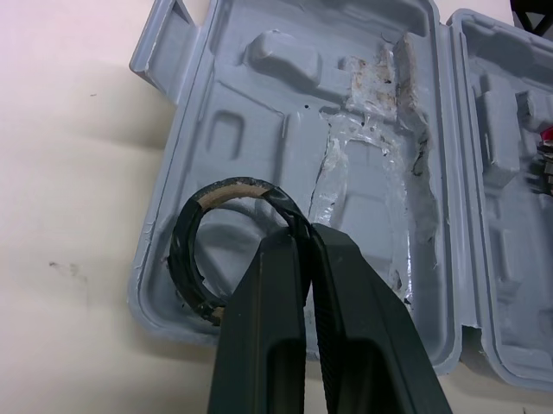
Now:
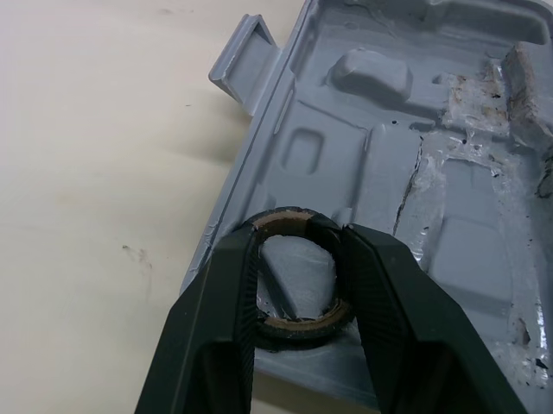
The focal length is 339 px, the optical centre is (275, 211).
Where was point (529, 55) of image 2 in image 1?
[413, 47]
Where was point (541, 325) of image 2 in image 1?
[409, 273]
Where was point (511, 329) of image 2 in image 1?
[390, 279]
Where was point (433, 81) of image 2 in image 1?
[338, 64]
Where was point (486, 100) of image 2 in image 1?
[380, 85]
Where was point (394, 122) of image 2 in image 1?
[306, 106]
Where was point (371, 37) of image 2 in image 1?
[284, 11]
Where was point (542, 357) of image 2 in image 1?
[407, 296]
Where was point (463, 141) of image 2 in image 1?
[362, 124]
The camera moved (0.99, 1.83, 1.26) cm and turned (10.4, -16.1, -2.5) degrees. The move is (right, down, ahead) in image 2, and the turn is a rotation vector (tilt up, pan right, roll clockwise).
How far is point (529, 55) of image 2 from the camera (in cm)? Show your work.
Same point in image 1: (413, 47)
Lens distortion: too large to triangulate
Depth ≈ 15.1 cm
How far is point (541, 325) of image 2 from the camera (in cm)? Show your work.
Same point in image 1: (409, 273)
Lens distortion: small
Without the rotation = (409, 273) rotated by (-10.4, 16.1, 2.5) degrees = (545, 368)
Parallax in y = 368 - 325 = 43 px
Pixels from centre = 368 - 211 = 157 px
Depth = (focal length · move down - pixels from centre · move ahead) / parallax = (339 · 1.83 - 157 · 1.26) / 43 = (620.37 - 197.82) / 43 = 422.55 / 43 = 9.8 cm
